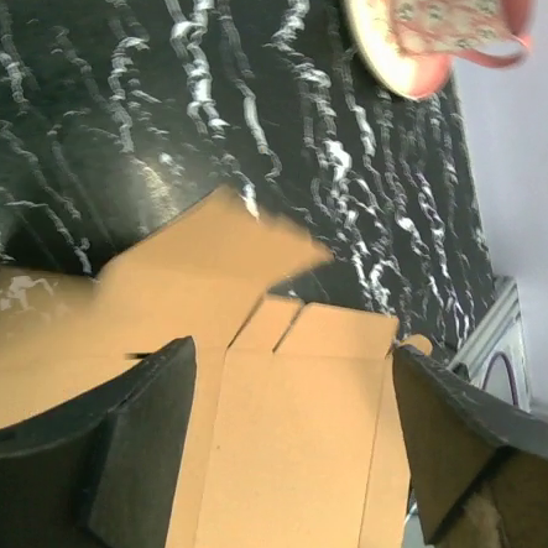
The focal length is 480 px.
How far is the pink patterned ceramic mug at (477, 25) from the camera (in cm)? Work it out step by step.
Actual size ≈ 13.3 cm
Edge pixels: (391, 25), (526, 25)
Size in the image = 526 − 391 = 135 px
Distance from the camera = focal length × actual size / size in the image = 480 × 13.3 / 135 = 47.3 cm
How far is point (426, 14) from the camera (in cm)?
48.2
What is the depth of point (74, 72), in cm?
30.7
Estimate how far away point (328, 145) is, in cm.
47.8
